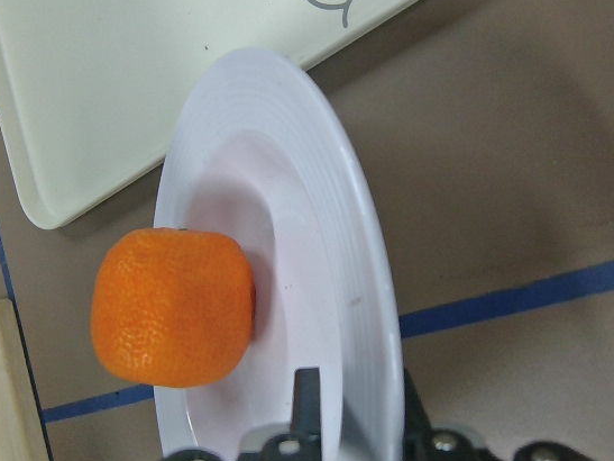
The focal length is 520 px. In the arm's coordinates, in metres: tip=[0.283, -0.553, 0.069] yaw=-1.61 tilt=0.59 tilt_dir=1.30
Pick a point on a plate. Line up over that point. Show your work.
Plate: at (262, 170)
Where the gripper would land: (431, 350)
Error right in the picture ≈ -0.044 m
Error up in the picture ≈ 0.075 m
Picture right, in the arm's axes = (cos(yaw), sin(yaw)) = (cos(-1.61), sin(-1.61)) = (-0.039, -0.999)
Picture up, in the arm's axes = (-sin(yaw), cos(yaw)) = (0.999, -0.039)
Move = error right · picture right + error up · picture up = -0.044 · (-0.039, -0.999) + 0.075 · (0.999, -0.039) = (0.077, 0.041) m
Target = tip + move = (0.283, -0.553) + (0.077, 0.041) = (0.360, -0.512) m
Length of the move = √(0.077² + 0.041²) = 0.087 m
Lined up before the move (within 0.02 m)? 0.087 ≥ 0.02, so no
